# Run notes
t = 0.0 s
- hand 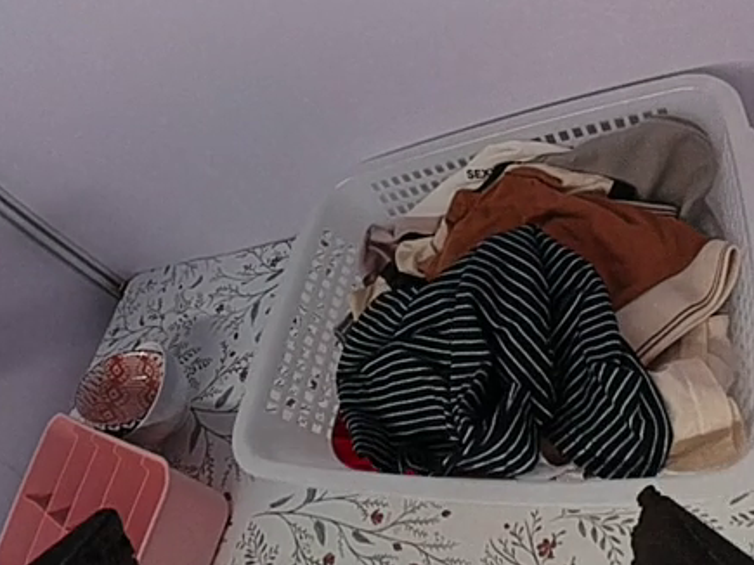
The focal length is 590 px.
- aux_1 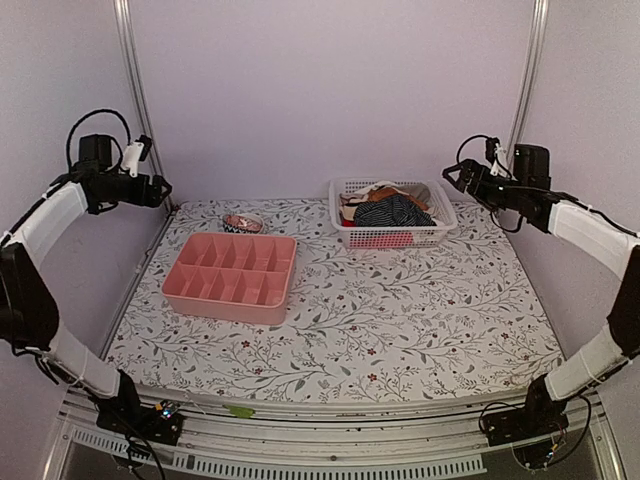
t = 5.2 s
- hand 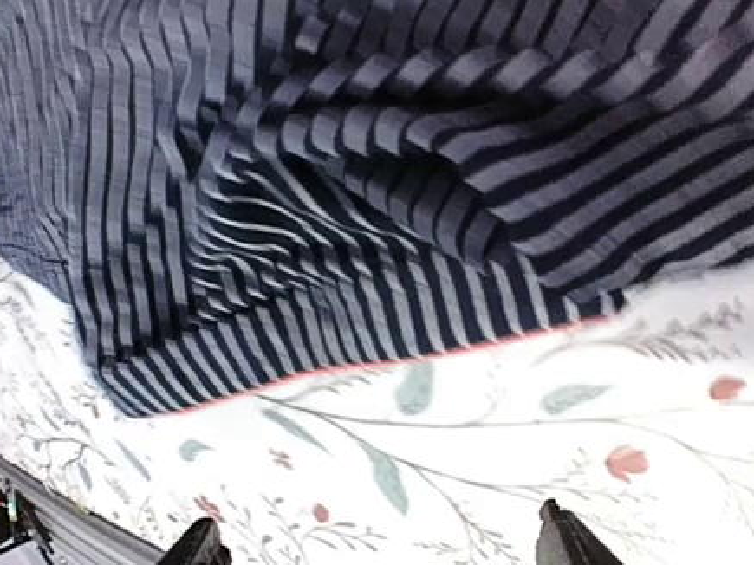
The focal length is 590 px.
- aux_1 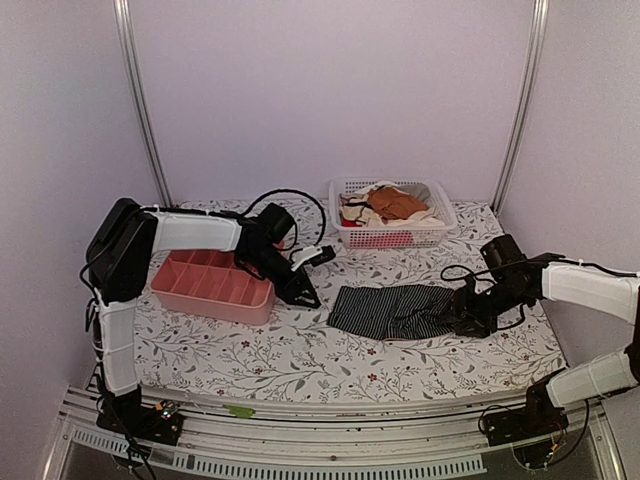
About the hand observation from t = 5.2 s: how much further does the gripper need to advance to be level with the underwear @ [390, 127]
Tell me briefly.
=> Approximately 1.6 inches.
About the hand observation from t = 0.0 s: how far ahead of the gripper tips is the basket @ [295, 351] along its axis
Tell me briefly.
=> About 11.8 inches.
